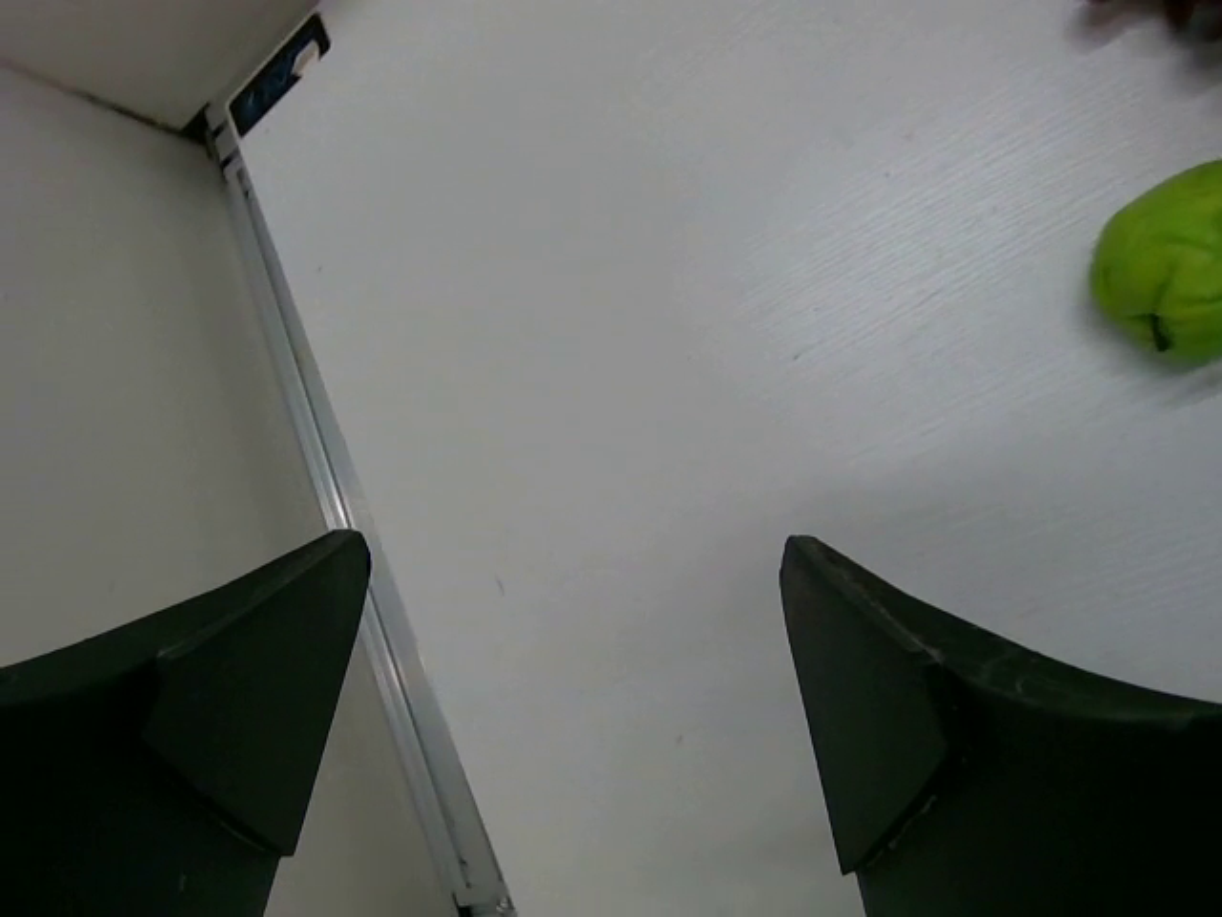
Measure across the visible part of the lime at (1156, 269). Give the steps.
Physical size ≈ 6.1 cm
Opposite edges: (1156, 186), (1156, 352)
Size in pixels = 352 - 186 = 166 px
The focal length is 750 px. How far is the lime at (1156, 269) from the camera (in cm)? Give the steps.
Distance from the camera = focal length * physical size / size in pixels = 750 * 6.1 / 166 = 27.6 cm
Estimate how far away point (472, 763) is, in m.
0.485
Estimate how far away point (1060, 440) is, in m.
0.331
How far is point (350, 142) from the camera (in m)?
0.528
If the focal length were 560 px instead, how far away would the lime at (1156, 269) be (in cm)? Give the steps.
Distance from the camera = focal length * physical size / size in pixels = 560 * 6.1 / 166 = 20.6 cm
